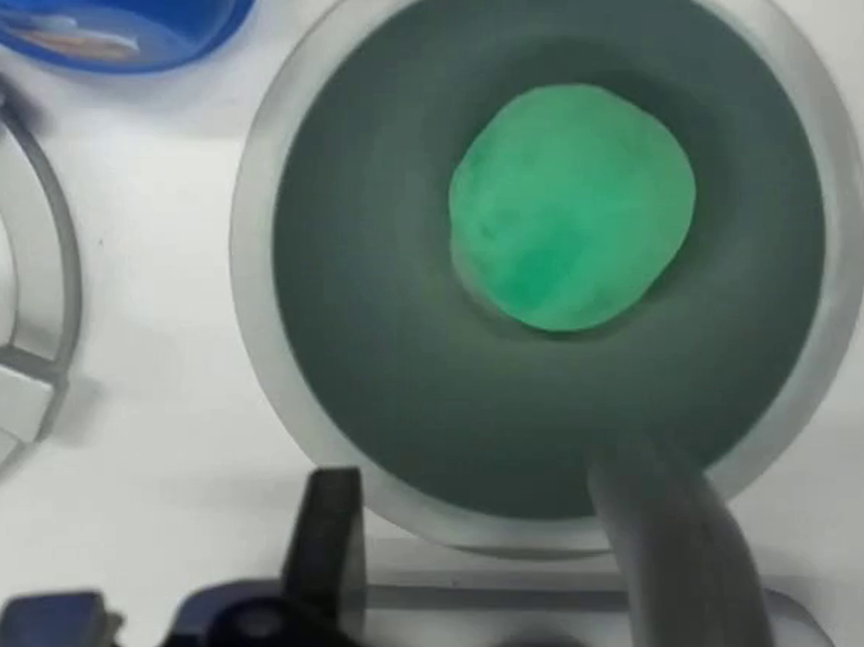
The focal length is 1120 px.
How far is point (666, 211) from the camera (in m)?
0.311
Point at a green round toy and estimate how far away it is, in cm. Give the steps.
Position in the image: (574, 177)
Opposite edges: (500, 309), (635, 107)
Size in the image = √((635 - 500)² + (309 - 107)²) = 243 px
True size ≈ 6.6 cm
Depth = focal length × true size / size in the image = 1120 × 6.6 / 243 = 30.4 cm
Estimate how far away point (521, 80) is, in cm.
30.4
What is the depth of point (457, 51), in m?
0.297
